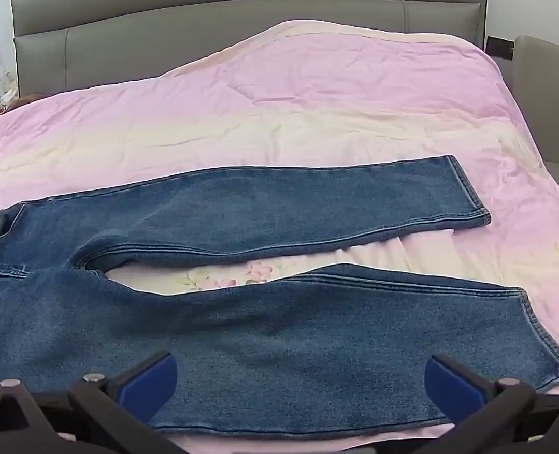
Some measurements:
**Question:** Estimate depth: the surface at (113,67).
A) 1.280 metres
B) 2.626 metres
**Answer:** A)

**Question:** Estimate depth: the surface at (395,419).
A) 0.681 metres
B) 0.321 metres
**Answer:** B)

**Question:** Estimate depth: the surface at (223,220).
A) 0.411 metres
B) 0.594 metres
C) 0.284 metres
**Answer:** B)

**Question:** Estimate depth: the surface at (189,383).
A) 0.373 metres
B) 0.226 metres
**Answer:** A)

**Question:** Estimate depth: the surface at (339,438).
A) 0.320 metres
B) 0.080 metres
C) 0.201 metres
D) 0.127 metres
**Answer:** A)

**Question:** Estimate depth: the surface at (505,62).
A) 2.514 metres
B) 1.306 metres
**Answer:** B)

